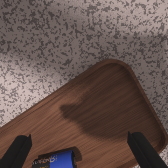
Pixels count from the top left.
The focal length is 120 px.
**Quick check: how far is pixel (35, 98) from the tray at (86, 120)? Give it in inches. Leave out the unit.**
2.6

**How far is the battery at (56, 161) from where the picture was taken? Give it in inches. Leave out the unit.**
5.7

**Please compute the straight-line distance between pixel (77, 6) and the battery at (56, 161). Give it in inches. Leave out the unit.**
6.7

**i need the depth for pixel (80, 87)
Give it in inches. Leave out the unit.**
5.5

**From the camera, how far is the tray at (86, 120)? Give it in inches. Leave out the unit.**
6.0

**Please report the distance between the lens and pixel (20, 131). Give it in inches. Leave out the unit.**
5.9

